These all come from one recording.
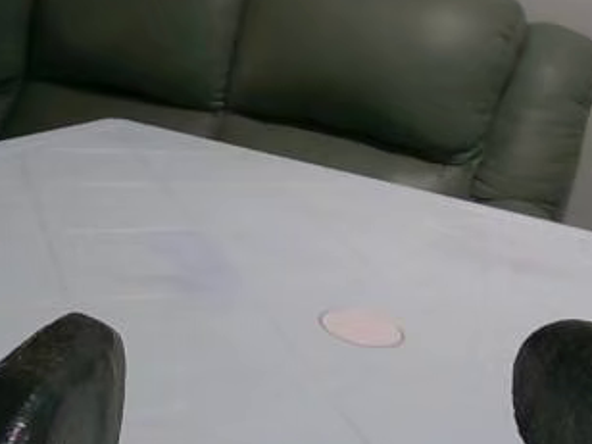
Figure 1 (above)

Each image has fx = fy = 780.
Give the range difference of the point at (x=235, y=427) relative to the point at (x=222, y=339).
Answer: -3.2 inches
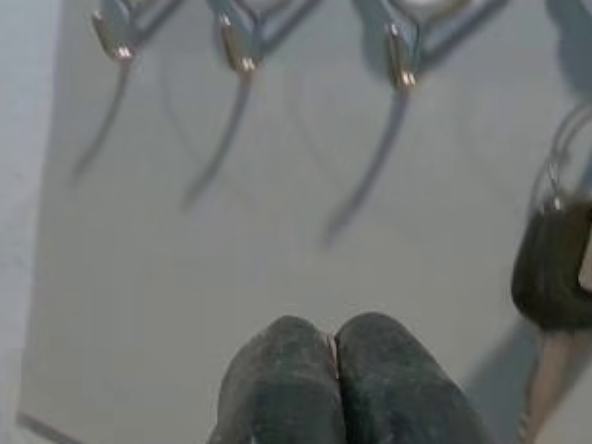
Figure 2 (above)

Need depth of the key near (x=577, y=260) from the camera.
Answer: 7.7 inches
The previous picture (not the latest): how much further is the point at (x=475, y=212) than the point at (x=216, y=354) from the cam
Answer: 17.2 inches
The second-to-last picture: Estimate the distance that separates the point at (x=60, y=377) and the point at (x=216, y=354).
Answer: 12.4 inches
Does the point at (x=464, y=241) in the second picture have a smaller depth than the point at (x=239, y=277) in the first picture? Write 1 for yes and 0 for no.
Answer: 1
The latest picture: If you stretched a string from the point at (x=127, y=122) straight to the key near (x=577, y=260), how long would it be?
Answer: 7.3 inches
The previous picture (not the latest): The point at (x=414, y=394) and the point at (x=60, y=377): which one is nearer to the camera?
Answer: the point at (x=60, y=377)
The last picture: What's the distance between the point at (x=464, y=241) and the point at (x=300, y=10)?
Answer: 3.7 inches
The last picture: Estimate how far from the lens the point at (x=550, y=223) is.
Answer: 7.8 inches
